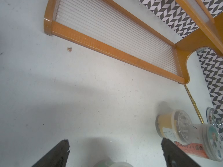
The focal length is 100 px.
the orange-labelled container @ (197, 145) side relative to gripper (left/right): Right.
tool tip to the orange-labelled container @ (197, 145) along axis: 4 inches.
